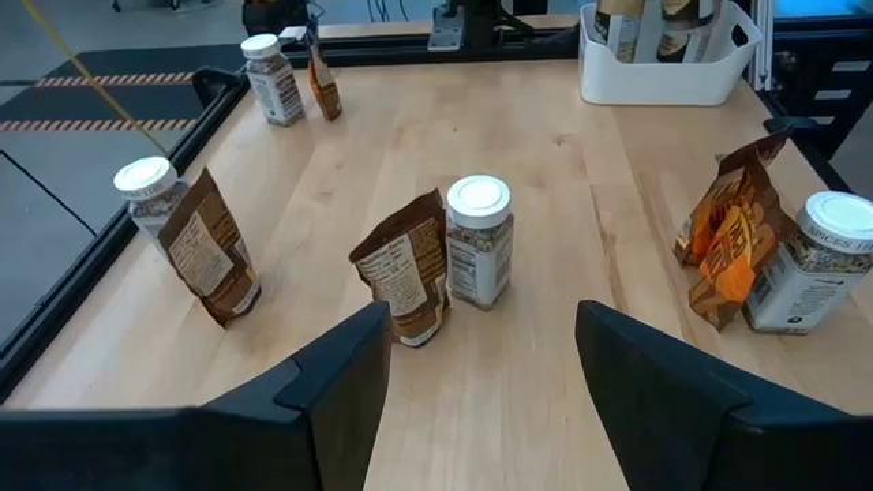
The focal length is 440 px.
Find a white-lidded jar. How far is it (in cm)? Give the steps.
Position in the image: (480, 222)
Edge pixels: (447, 240), (511, 242)
Span in pixels = √((511 − 447)² + (242 − 240)²) = 64 px
Physical span ≈ 4.8 cm
Distance from the camera = focal length × physical span / span in pixels = 440 × 4.8 / 64 = 33.0 cm
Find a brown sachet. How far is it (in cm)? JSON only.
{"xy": [398, 258], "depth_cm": 29.8}
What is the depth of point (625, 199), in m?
0.448
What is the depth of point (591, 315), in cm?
9.6
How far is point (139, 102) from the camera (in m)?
2.534
